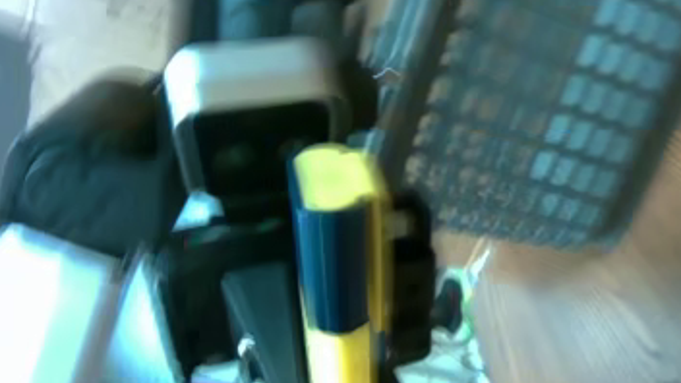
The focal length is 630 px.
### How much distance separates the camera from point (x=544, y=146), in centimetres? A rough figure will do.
55 cm.

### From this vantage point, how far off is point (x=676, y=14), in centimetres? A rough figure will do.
51 cm.

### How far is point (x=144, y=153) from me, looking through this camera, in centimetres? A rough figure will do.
27 cm.

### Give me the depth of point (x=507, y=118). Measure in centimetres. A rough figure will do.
53 cm.

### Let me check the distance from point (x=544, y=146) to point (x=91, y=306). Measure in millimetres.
389 mm.

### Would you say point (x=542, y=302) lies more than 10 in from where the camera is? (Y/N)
Y.

